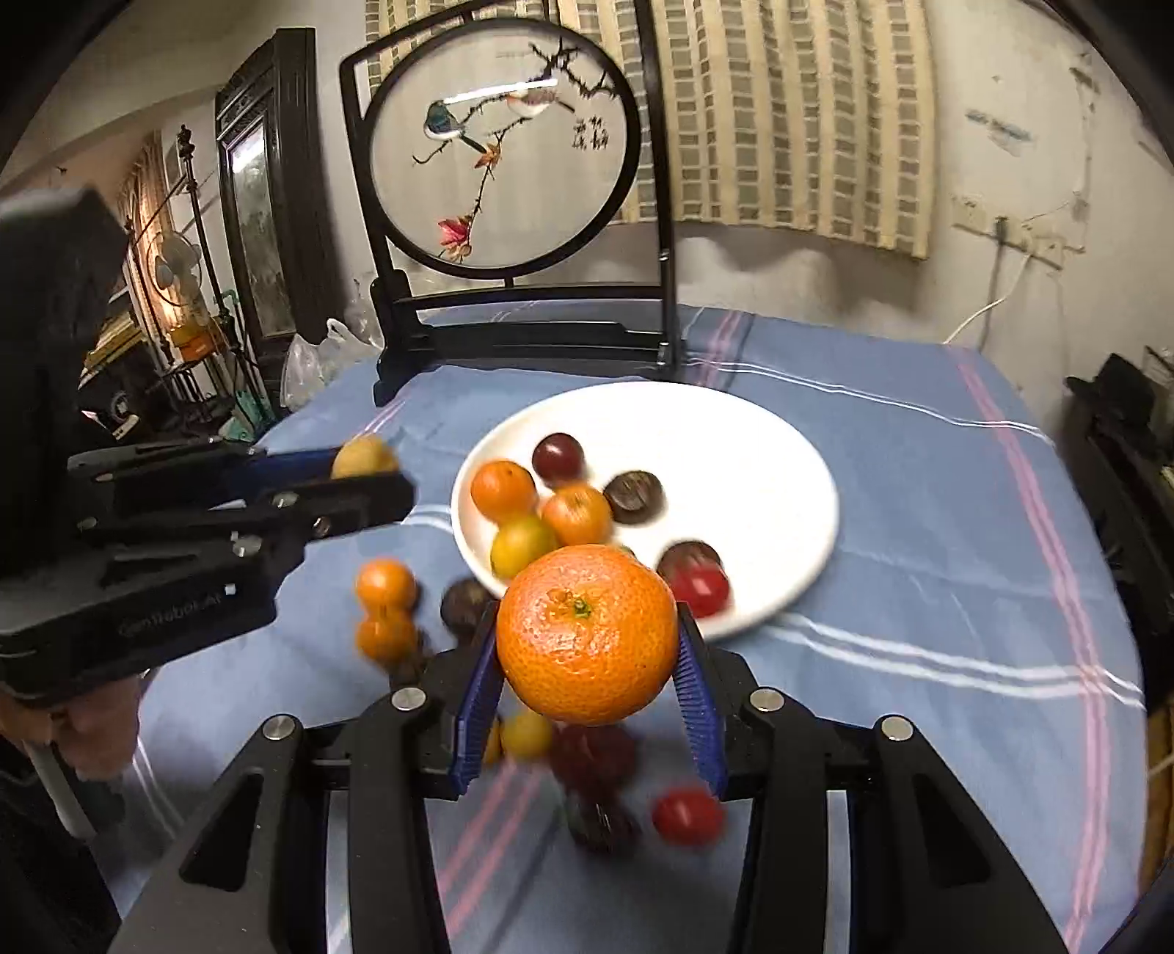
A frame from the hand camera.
**Question:** To turn away from the yellow fruit at x=365, y=455, should the wrist camera pan left or right?
**Answer:** Right

**Question:** If the camera were centred on the red tomato at x=687, y=816 and should pan to centre the yellow fruit at x=365, y=455, which pan direction would be an error, right or left?
**Answer:** Right

**Question:** Does the orange at x=585, y=621 fall short of being as close to the camera as the red tomato at x=687, y=816?
**Answer:** No

